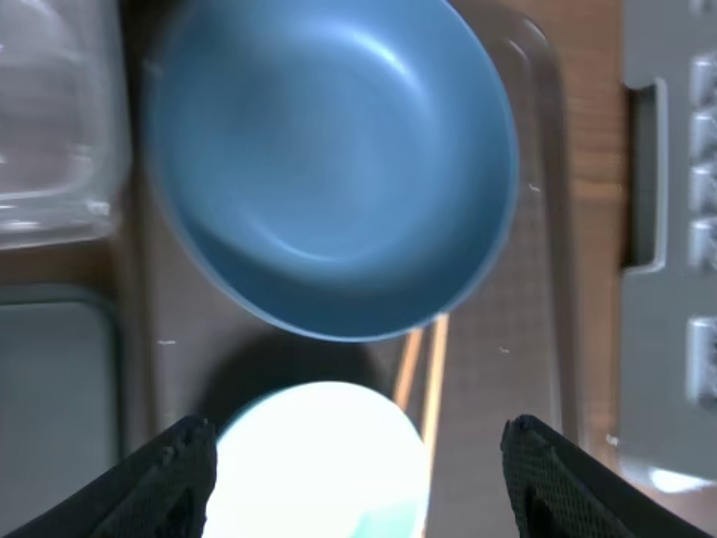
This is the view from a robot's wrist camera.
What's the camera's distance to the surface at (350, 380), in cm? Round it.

29 cm

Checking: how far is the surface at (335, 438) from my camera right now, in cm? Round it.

28 cm

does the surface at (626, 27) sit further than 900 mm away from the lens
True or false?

false

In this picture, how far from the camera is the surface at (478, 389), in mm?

334 mm

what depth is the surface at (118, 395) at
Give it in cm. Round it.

24 cm

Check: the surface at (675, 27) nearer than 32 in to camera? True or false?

true

